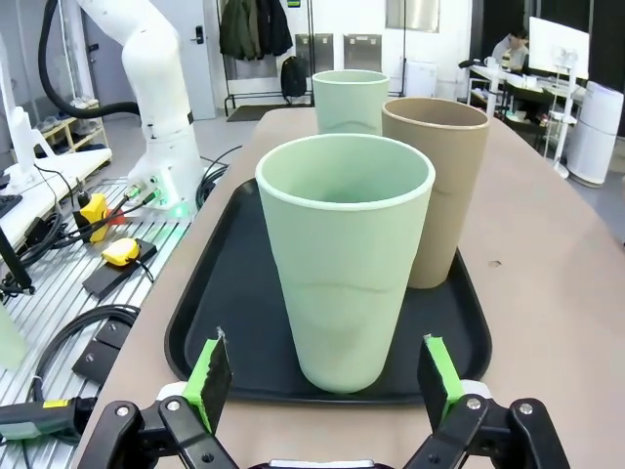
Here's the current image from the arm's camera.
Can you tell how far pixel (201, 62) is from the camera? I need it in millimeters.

3365

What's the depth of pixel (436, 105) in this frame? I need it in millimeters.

279

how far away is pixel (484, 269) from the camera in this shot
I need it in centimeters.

33.9

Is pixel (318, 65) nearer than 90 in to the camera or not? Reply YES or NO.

NO

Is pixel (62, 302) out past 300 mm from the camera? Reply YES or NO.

YES

